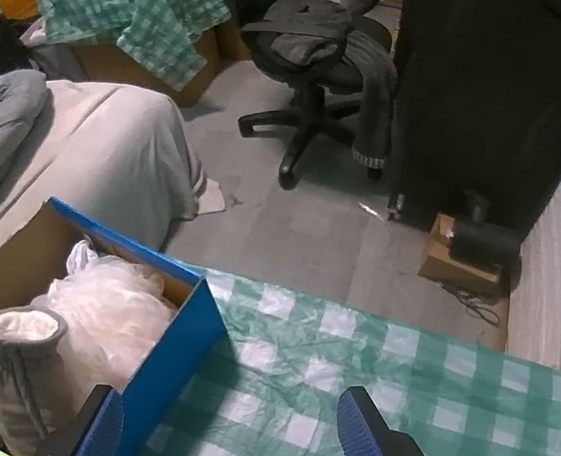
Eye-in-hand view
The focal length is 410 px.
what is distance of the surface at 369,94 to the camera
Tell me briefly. Estimated at 116.8 cm.
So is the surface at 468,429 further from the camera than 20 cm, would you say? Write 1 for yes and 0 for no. 1
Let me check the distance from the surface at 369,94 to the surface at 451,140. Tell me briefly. Looks like 29.2 cm.
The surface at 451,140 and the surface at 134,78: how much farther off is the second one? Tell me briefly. Around 71.4 cm, I think.
